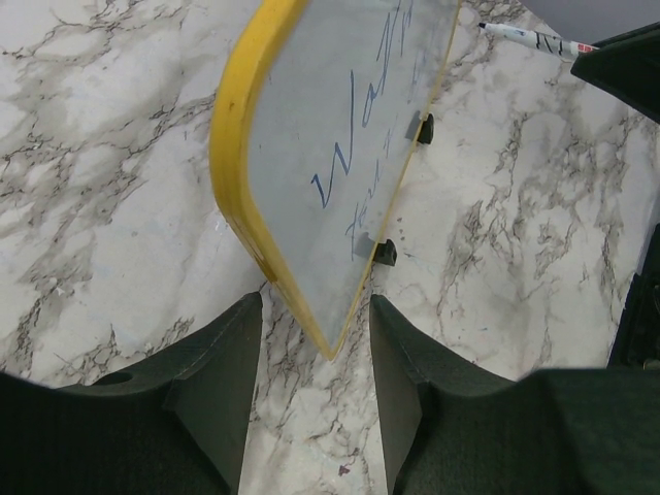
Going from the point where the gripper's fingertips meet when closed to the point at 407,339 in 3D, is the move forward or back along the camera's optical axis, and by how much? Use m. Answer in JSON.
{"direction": "back", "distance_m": 0.051}

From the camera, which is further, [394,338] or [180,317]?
[180,317]

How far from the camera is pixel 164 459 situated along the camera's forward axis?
6.4cm

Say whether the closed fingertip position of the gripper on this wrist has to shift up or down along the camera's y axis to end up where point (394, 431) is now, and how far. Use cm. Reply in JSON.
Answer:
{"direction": "down", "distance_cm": 2.3}

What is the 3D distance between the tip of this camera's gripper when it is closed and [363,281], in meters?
0.19

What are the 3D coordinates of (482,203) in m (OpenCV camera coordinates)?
(0.157, -0.051, 0.425)

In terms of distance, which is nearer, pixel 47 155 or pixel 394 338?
pixel 394 338

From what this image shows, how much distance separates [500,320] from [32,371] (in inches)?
15.49

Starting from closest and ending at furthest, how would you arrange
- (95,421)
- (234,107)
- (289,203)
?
1. (95,421)
2. (234,107)
3. (289,203)

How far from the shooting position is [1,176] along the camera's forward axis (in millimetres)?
302

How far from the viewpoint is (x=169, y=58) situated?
0.36m

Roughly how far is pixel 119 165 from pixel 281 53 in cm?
29.4

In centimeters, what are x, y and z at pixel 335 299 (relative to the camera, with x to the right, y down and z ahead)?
(0.1, 2.8, 24.0)

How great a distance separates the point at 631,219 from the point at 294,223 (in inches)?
20.40

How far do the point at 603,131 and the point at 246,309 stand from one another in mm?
562

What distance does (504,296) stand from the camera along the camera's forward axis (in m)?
0.41

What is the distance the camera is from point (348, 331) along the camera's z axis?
0.35m

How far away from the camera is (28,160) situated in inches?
12.18

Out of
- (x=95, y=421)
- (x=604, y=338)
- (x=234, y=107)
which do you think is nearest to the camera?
(x=95, y=421)

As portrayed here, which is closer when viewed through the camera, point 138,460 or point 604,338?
point 138,460

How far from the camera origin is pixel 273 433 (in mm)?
313

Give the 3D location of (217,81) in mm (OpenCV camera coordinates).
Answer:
(-108, -157, 371)

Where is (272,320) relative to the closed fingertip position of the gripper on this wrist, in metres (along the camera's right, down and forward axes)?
(-0.043, 0.037, 0.185)

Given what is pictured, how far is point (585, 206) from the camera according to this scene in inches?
18.44

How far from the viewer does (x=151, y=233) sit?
0.32 meters

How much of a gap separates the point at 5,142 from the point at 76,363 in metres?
0.18

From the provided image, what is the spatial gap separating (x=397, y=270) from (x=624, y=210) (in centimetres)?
32.0
